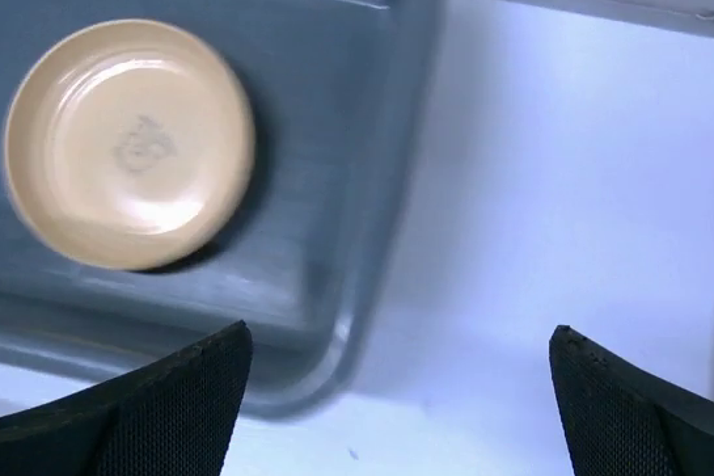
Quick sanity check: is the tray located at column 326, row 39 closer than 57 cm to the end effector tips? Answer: Yes
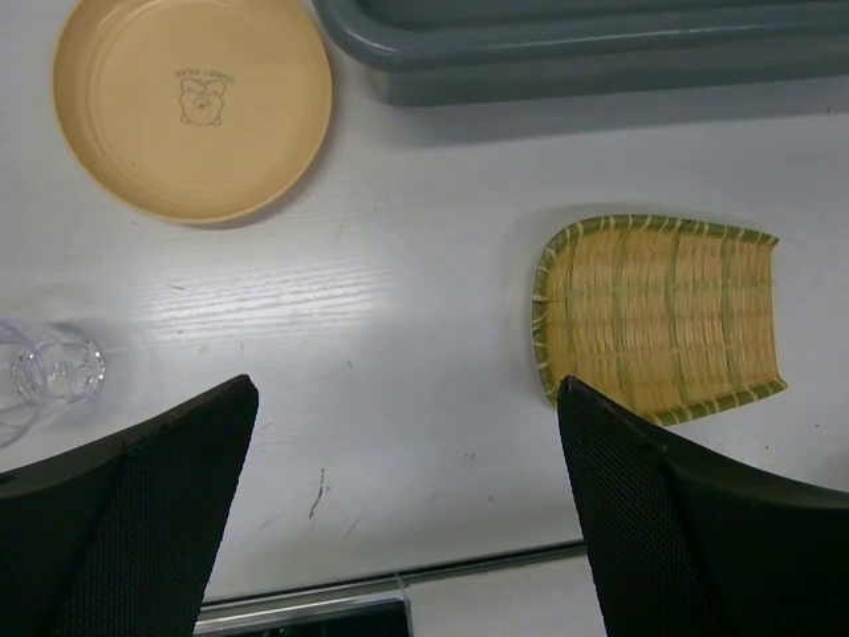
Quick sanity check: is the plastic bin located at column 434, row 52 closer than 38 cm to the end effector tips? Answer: Yes
